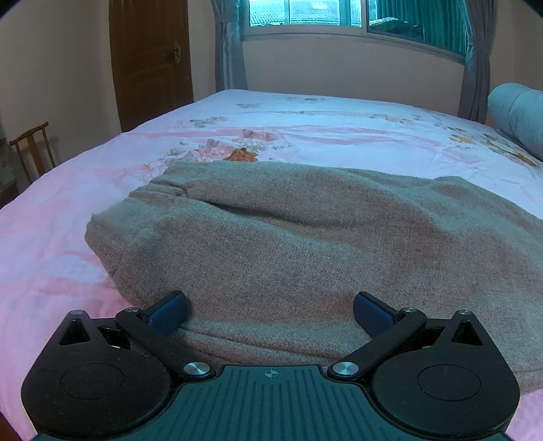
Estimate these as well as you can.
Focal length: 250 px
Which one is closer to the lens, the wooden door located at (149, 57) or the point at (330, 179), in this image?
the point at (330, 179)
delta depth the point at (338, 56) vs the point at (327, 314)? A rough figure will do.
~1164mm
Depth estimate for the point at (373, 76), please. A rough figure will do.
~1313mm
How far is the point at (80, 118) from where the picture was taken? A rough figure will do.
~1471mm
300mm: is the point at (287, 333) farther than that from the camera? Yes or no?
no
